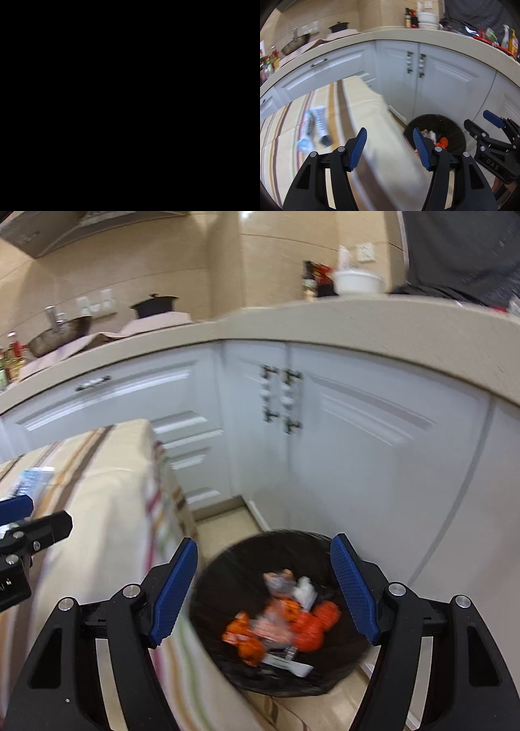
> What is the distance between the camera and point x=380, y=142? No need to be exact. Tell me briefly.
Around 16 centimeters.
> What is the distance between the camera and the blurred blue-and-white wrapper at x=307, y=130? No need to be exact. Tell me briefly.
Around 15 centimeters.
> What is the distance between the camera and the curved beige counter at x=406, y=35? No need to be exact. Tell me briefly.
Around 36 centimeters.
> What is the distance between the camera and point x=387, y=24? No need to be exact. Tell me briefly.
Around 64 centimeters.
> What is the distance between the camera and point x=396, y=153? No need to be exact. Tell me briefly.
Around 15 centimeters.
